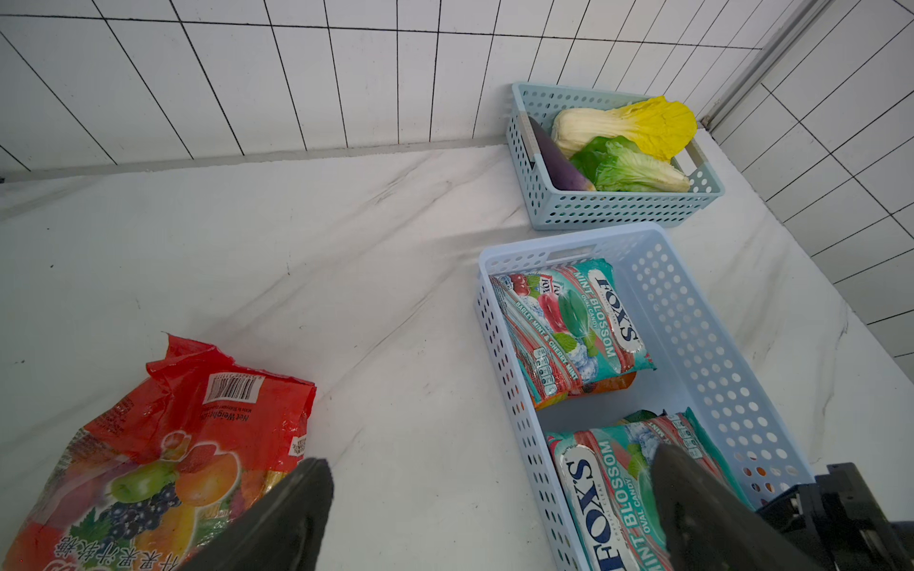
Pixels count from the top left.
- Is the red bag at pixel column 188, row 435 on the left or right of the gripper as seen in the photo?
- left
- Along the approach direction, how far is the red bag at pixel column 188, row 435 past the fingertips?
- 10.8 centimetres
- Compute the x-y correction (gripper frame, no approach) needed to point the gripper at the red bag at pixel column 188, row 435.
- left: 21.7 centimetres; down: 11.6 centimetres
